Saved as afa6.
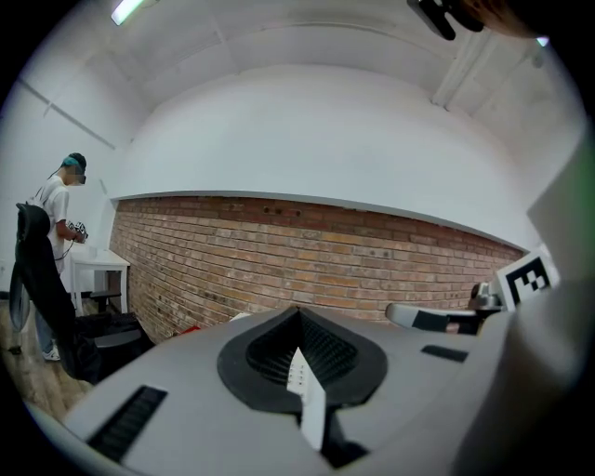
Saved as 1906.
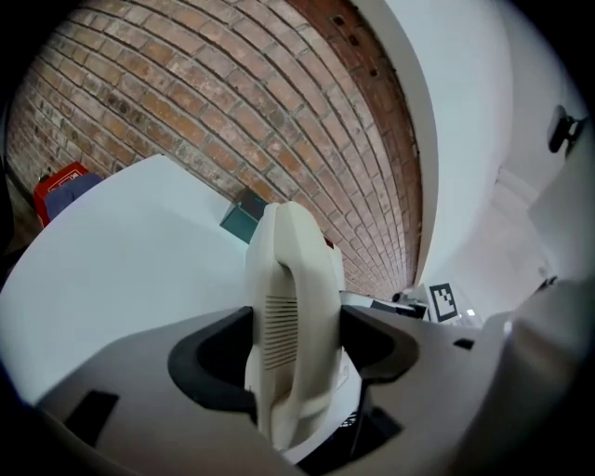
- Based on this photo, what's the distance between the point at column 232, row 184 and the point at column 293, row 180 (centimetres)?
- Approx. 19.4 cm
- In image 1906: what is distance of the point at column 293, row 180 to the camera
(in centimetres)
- Approx. 44.0 cm
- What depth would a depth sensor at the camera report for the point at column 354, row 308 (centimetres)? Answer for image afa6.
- Approx. 69.9 cm
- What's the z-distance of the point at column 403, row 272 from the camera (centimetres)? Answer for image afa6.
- Approx. 70.2 cm
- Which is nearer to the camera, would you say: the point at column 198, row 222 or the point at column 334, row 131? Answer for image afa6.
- The point at column 334, row 131
